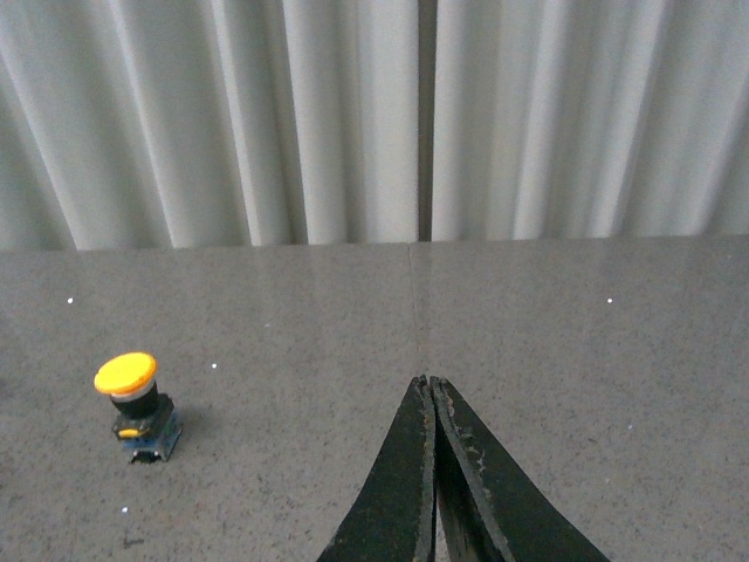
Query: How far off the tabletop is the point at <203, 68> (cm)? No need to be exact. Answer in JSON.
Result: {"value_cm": 23}
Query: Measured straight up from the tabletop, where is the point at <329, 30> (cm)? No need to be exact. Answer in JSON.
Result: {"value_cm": 26}
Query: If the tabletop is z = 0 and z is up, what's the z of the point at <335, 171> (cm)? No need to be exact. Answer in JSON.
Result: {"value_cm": 10}
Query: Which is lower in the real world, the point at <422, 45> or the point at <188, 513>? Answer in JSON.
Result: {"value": "point at <188, 513>"}
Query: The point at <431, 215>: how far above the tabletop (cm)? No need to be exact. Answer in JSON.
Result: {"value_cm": 3}
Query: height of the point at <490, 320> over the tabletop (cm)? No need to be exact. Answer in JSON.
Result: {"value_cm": 0}
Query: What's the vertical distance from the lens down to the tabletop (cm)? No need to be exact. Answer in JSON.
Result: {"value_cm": 28}
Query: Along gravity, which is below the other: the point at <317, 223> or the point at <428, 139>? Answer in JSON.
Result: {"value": "point at <317, 223>"}
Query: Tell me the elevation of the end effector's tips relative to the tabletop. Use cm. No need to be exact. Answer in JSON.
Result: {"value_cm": 21}
